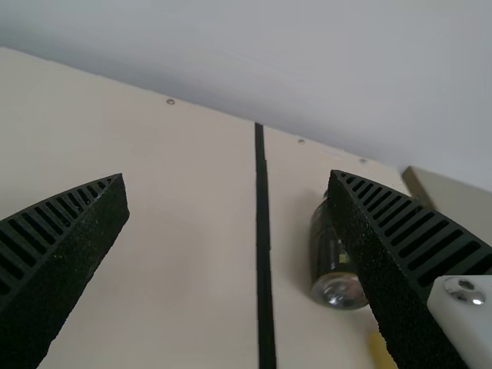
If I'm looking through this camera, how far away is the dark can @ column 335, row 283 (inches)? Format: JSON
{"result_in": 12.1}

